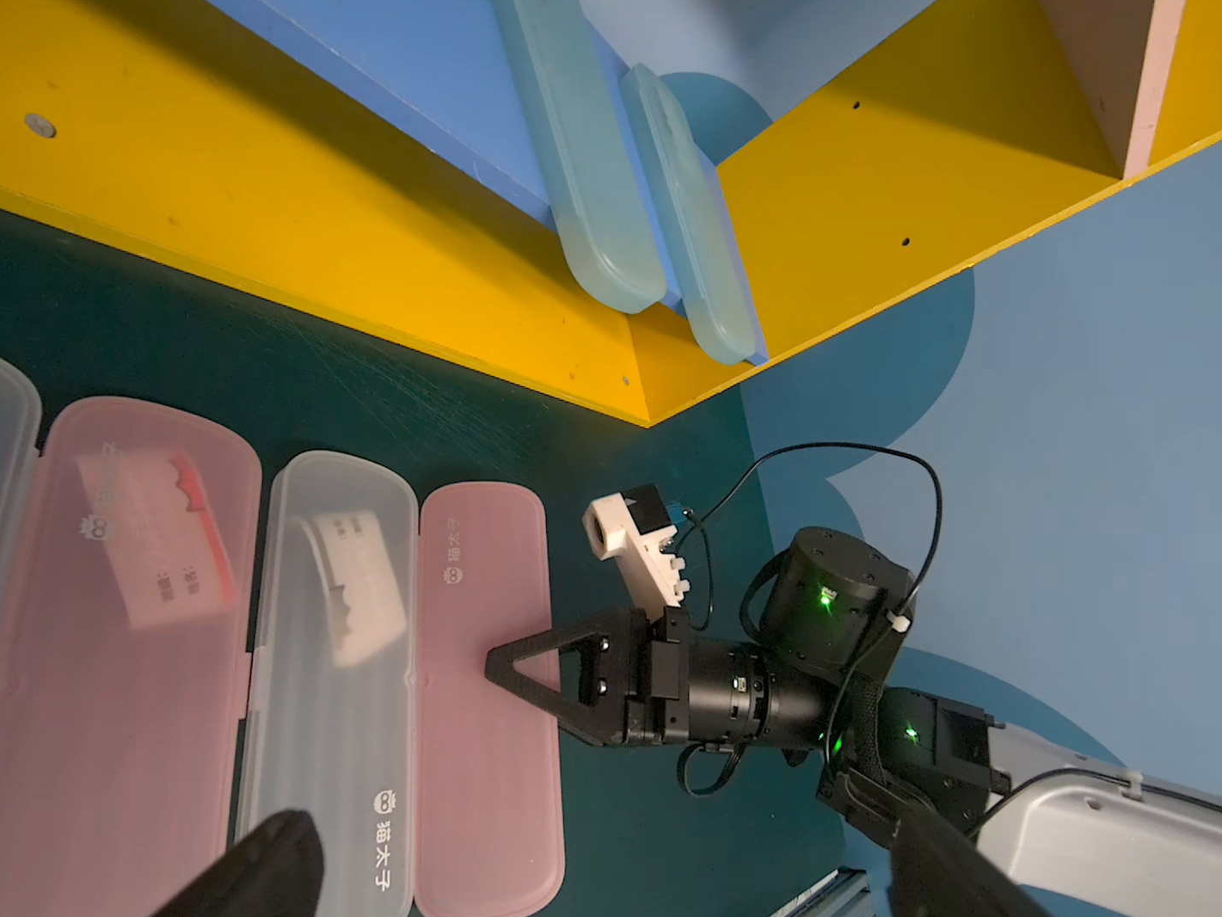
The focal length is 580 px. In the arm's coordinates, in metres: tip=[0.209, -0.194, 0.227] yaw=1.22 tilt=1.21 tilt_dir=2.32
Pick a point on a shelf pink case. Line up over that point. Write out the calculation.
Shelf pink case: pixel (488, 743)
Where the gripper would land: (170, 833)
Error right in the image ~ 0.140 m
Error up in the image ~ 0.042 m
Image right, in the arm's axes = (cos(yaw), sin(yaw)) = (cos(1.22), sin(1.22)) = (0.344, 0.939)
Image up, in the arm's axes = (-sin(yaw), cos(yaw)) = (-0.939, 0.344)
Move = error right * image right + error up * image up = 0.140 * (0.344, 0.939) + 0.042 * (-0.939, 0.344) = (0.009, 0.146) m
New position = tip + move = (0.209, -0.194) + (0.009, 0.146) = (0.218, -0.048) m
Distance to move = sqrt(0.009**2 + 0.146**2) = 0.146 m
Lined up before moving (within 0.02 m)? 0.146 >= 0.02, so no
